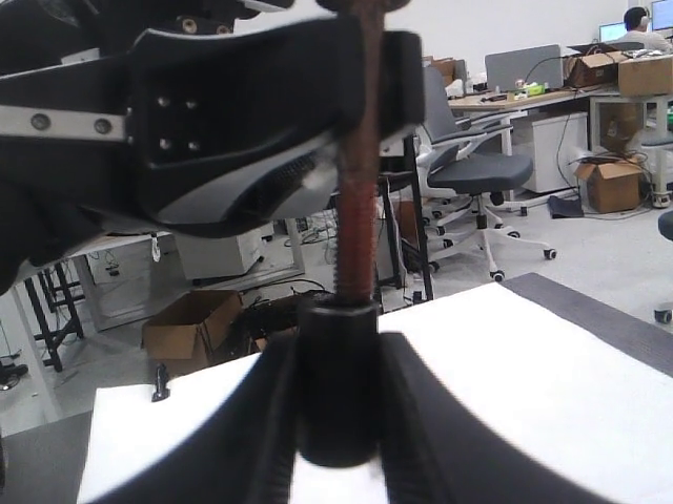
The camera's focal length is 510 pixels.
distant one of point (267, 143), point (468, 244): point (468, 244)
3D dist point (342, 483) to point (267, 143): 0.43 m
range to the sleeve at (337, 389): 0.10 m
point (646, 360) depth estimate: 0.57 m
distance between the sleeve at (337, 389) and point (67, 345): 2.88 m
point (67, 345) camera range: 2.59 m
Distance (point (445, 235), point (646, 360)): 2.56 m
